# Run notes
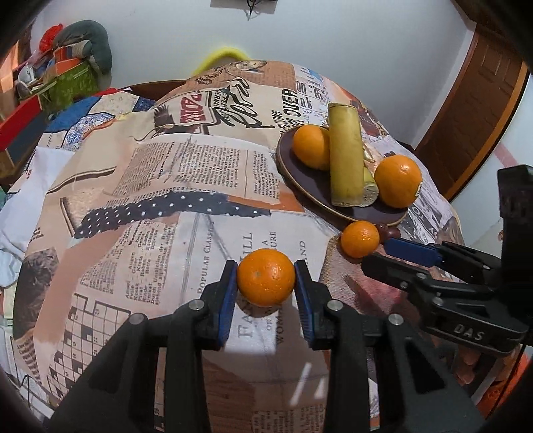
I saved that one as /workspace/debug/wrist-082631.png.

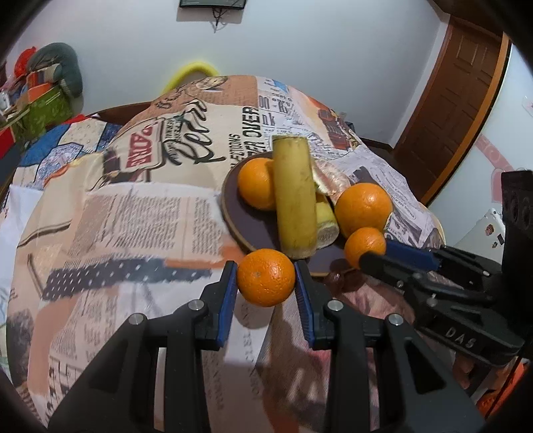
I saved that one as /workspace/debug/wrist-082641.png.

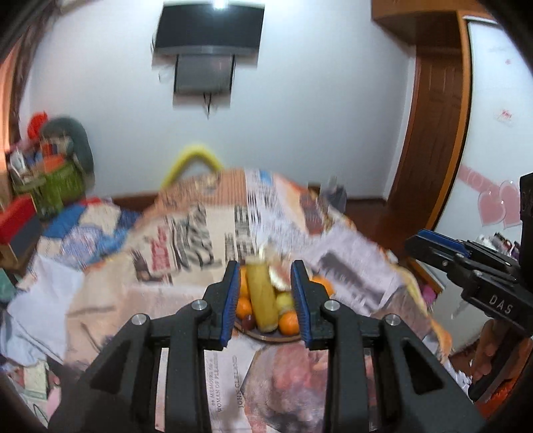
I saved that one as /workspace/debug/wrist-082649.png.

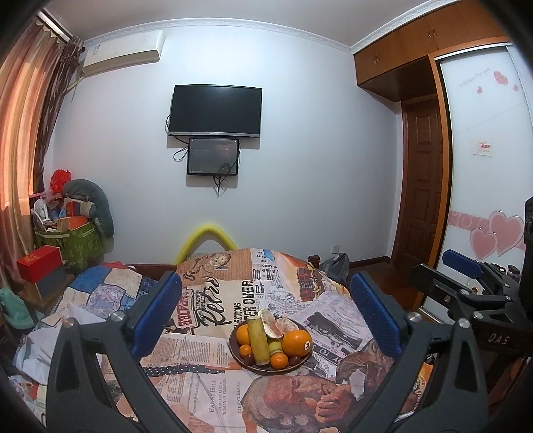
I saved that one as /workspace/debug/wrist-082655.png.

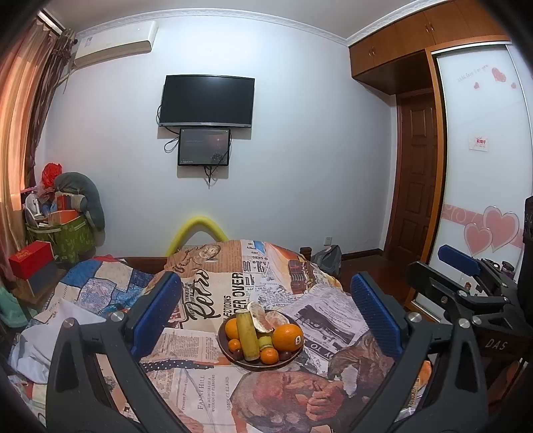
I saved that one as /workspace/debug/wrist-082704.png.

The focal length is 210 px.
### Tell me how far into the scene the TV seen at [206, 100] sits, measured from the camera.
1.348 metres.

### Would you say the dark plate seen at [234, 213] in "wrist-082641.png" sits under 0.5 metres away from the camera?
Yes.

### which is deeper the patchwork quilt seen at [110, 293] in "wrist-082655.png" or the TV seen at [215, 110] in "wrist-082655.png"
The TV.

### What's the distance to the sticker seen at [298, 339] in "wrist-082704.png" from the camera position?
0.359 metres.

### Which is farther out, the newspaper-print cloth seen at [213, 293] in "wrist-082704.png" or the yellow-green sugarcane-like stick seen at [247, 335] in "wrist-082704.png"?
The newspaper-print cloth.

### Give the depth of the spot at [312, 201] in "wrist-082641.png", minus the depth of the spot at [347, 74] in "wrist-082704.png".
-1.518 metres.

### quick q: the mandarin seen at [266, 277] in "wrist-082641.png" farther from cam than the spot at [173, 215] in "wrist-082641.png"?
No.

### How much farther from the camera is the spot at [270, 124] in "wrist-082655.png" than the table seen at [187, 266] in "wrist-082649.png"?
1.243 metres.

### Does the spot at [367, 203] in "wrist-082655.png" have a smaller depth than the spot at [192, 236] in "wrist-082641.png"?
No.

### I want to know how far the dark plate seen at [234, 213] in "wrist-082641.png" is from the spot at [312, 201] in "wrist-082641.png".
0.080 metres.

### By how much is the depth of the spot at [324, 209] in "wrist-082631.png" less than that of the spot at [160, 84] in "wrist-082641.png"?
0.820 metres.

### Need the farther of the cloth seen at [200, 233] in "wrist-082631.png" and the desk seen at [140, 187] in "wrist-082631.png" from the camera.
The desk.

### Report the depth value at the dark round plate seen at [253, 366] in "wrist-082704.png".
0.322 metres.

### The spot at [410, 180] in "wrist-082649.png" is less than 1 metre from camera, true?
No.

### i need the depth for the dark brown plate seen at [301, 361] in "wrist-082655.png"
0.351 metres.

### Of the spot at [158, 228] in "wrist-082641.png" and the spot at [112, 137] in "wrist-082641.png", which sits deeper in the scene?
The spot at [112, 137] in "wrist-082641.png".

